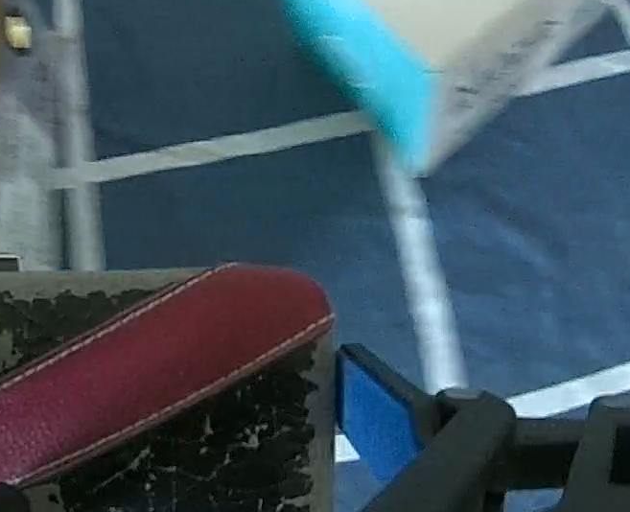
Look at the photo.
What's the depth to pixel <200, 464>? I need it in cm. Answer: Depth: 13.7 cm.
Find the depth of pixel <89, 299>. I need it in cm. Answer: Around 13.7 cm.
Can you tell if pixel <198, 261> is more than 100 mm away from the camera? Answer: yes
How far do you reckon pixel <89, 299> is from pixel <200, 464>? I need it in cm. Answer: Close to 4.0 cm.
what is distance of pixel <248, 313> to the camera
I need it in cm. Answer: It's about 13.7 cm away.
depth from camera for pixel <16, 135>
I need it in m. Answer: About 0.307 m from the camera.
